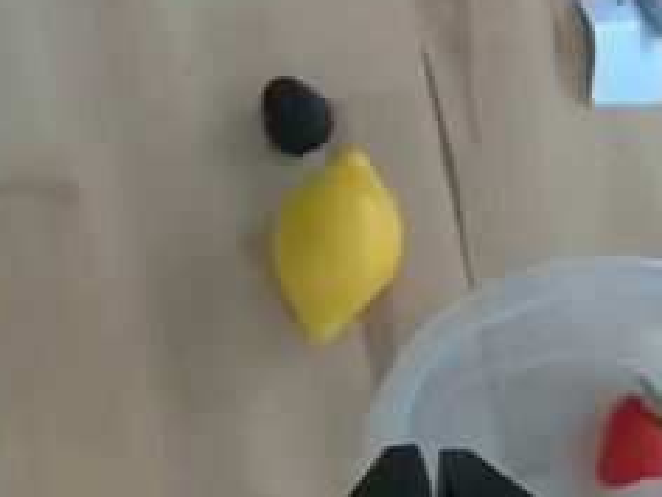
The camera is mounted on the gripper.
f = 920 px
| the yellow lemon camera distance | 29.6 cm. |
| the dark round berry at (298, 110) z distance from camera | 32.2 cm. |
| the yellow lemon width estimate | 4.8 cm. |
